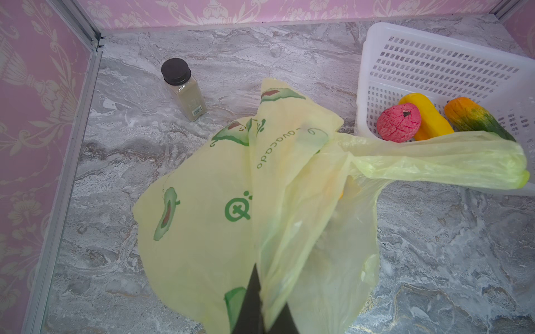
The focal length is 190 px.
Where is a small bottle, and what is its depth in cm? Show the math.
Location: (179, 78)
Edges: (174, 93), (196, 81)
Span in pixels = √((196 − 174)² + (93 − 81)²) = 25 px
Actual span ≈ 4.1 cm
Distance from the camera = focal length × actual span / span in pixels = 190 × 4.1 / 25 = 31.2 cm
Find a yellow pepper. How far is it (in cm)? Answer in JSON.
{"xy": [435, 127], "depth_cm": 35.2}
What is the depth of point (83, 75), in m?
0.467
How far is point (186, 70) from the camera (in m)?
0.301
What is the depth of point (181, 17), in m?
0.491
